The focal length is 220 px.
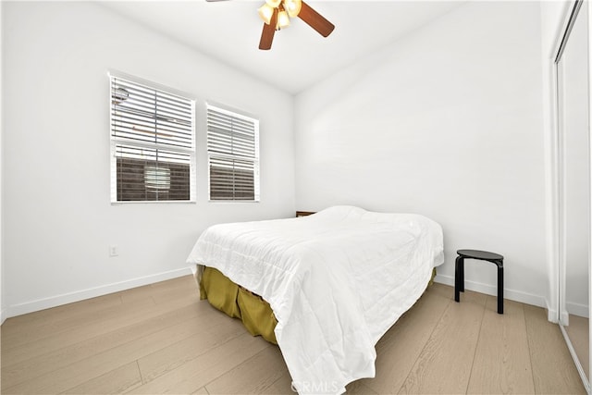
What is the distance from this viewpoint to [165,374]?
3.85 feet

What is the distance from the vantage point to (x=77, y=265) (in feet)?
6.74

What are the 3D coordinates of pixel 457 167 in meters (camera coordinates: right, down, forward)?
(1.63, -0.30, 2.27)

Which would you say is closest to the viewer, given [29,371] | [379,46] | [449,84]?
[29,371]

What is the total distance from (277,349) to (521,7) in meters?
3.35

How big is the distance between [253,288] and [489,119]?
2531 mm

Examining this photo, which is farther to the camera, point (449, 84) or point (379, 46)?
point (379, 46)

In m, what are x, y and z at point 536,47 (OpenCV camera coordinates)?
(2.01, -1.26, 1.88)

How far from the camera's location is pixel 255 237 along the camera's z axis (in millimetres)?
1596

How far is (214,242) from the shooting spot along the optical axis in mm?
1882

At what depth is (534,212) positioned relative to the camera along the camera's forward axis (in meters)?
1.90

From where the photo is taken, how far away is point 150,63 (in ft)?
8.27

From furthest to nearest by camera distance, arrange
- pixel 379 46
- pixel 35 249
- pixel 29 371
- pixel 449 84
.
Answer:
pixel 379 46 → pixel 449 84 → pixel 35 249 → pixel 29 371

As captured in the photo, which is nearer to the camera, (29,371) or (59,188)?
(29,371)

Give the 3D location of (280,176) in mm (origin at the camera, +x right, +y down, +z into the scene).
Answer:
(-264, -368, 3875)

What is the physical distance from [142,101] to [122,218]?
1.30 meters

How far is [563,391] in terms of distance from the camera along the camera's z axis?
1.04 meters

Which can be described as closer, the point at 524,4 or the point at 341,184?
the point at 524,4

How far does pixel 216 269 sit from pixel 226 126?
6.90 feet

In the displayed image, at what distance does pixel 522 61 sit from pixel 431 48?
84 cm

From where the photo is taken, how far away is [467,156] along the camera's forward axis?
86.8 inches

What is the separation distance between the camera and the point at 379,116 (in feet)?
9.43

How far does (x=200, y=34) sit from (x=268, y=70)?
1.01 metres
